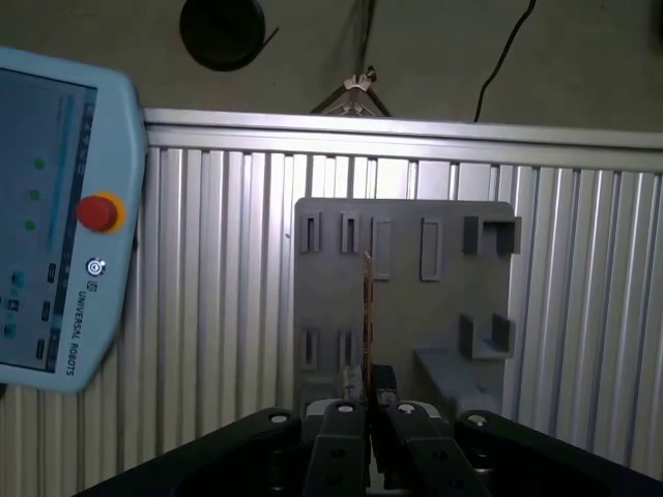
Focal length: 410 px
Input: When you look at this photo, can you tell me which of the two, the spot at (341, 61) or the spot at (463, 196), is positioned farther away from the camera that took it?
Output: the spot at (341, 61)
Input: Is the spot at (248, 247) more than 0.7 metres from where the picture was taken? Write 1 for yes and 0 for no.
Output: 0
Input: The spot at (477, 174) from the spot at (463, 196), distance in m?
Output: approximately 0.024 metres
Input: For this image, is the camera closer to the spot at (28, 468) or not, when compared with the spot at (232, 95)? Write 1 for yes and 0 for no.
Output: 1
Input: I'm checking: the spot at (477, 174) further than 0.3 metres from the camera? Write 1 for yes and 0 for no.
Output: 1
Input: Camera distance of the spot at (138, 330) in m?
Output: approximately 0.397 metres
Input: Between the spot at (138, 330) and the spot at (232, 95), how far is it in m?
Output: approximately 0.945 metres
